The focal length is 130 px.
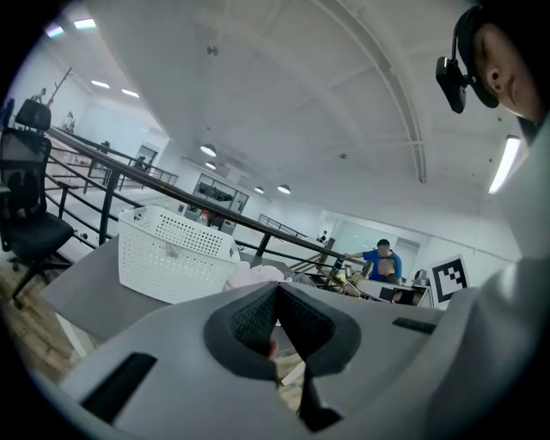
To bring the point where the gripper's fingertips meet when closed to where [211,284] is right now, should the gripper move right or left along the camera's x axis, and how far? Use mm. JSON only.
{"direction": "left", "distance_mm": 194}

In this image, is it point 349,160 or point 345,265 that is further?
point 349,160

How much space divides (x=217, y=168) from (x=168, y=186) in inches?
245.80

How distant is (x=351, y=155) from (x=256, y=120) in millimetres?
2871

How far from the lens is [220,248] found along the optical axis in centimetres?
53.8

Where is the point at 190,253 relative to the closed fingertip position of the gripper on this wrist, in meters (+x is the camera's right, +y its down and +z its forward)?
(-0.224, 0.036, 0.176)

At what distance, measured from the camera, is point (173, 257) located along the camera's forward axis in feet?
0.881

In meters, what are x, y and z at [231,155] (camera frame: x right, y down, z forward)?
(-2.165, -3.015, 5.745)

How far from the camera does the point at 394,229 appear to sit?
3.895 meters

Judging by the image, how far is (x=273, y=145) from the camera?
4.159 m

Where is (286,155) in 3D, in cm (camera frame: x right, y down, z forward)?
(37.1, -228.8, 448.6)

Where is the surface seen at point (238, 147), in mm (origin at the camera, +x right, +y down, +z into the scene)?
(-1574, -2946, 4888)

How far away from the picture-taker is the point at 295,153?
416.0cm

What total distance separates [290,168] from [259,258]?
15.612 feet

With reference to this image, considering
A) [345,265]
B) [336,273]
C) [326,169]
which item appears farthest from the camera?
[326,169]

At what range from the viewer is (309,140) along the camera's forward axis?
10.893 feet

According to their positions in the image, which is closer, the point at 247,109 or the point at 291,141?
the point at 247,109

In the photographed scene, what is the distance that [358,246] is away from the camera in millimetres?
4885

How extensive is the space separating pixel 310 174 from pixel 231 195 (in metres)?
4.423

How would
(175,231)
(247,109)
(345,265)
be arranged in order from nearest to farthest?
(175,231)
(345,265)
(247,109)

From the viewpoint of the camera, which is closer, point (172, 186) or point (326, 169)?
point (172, 186)

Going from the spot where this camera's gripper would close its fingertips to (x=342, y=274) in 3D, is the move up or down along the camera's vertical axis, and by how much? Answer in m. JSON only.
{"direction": "down", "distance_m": 0.655}

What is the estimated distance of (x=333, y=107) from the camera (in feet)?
6.792

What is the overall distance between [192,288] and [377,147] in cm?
388.9

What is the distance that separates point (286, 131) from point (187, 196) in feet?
11.557

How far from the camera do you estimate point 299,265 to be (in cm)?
357.5

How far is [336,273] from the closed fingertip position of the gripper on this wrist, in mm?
1750
